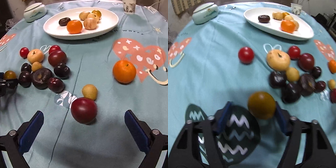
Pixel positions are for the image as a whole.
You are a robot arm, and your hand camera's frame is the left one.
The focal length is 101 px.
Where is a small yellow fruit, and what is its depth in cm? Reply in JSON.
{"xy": [89, 92], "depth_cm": 15.9}
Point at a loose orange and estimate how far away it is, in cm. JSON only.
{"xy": [124, 70], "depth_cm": 16.1}
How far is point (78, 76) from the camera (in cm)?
20.0
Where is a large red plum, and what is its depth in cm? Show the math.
Location: (84, 110)
Edges: (70, 108), (97, 112)
Size in pixels = √((97 - 70)² + (112 - 108)²) = 27 px
Actual size ≈ 3.8 cm
Depth = focal length · actual size / size in pixels = 101 · 3.8 / 27 = 14.2 cm
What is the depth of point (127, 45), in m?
0.231
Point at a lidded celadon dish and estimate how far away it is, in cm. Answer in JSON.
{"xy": [35, 12], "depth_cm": 37.0}
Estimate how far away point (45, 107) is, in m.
0.172
